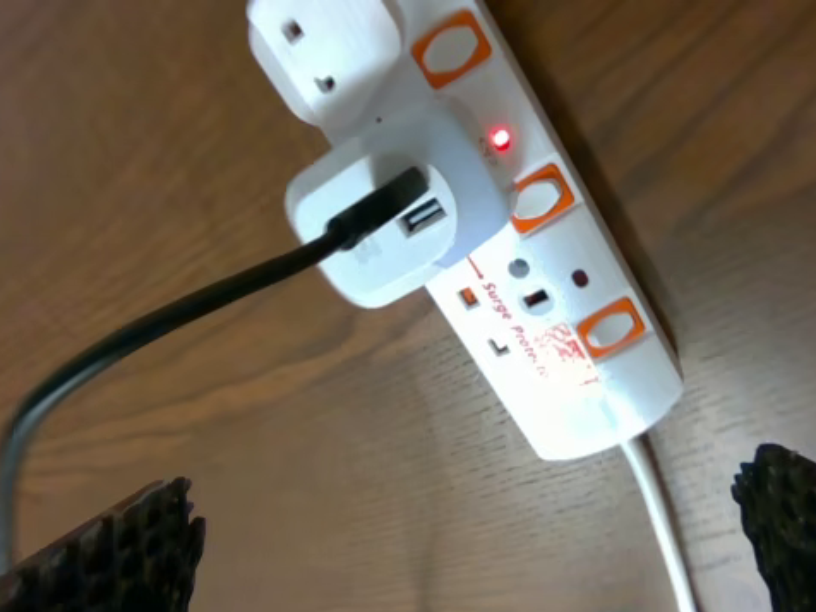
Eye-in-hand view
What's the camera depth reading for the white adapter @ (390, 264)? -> Approximately 0.172 metres.
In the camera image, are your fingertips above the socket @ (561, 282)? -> No.
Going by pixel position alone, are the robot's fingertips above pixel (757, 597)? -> Yes.
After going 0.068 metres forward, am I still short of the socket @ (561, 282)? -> Yes.
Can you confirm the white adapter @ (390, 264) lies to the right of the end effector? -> No.
